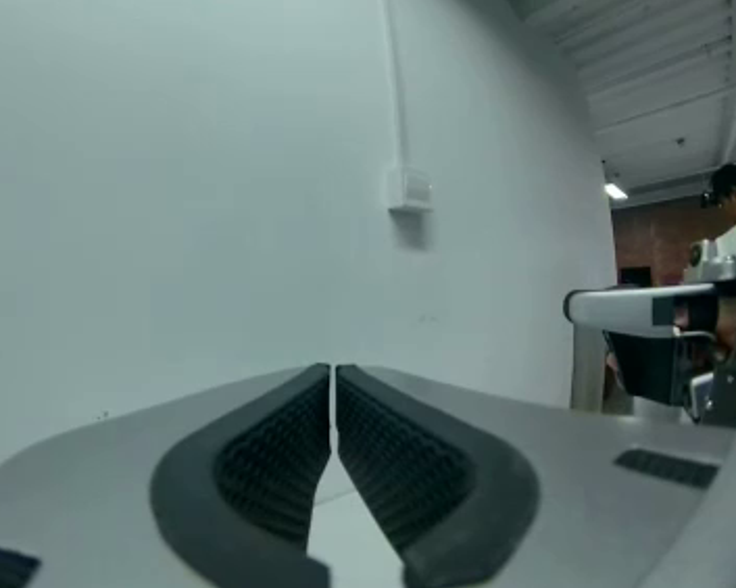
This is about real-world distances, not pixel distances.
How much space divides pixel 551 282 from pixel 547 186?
14.34 inches

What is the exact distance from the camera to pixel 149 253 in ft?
1.141

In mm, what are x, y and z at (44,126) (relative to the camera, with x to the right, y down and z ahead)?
(-410, -191, 235)

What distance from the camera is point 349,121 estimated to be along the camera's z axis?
0.530m

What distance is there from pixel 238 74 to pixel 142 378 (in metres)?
0.480

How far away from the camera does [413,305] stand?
25.67 inches

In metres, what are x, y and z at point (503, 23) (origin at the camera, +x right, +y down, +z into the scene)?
(0.639, -1.111, 1.005)

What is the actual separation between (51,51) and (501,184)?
1067 mm

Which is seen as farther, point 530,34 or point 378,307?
point 530,34

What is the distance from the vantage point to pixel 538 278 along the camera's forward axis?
103.2 cm

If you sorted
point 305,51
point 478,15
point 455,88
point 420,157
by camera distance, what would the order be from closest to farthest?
point 305,51, point 420,157, point 455,88, point 478,15

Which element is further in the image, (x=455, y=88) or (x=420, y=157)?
(x=455, y=88)

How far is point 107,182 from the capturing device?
30.1 cm

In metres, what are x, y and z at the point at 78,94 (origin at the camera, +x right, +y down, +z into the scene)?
(-0.383, -0.245, 0.253)

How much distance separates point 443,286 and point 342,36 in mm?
587

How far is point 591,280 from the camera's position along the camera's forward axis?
145.3 centimetres

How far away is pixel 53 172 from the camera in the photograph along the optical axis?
255 millimetres

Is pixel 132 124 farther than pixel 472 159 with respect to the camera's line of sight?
No

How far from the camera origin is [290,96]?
1.482 feet

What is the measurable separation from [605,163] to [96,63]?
5.210m

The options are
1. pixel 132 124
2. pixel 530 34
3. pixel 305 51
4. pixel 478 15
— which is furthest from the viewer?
pixel 530 34

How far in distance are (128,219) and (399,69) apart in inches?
25.57

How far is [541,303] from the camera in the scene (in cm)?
104.2
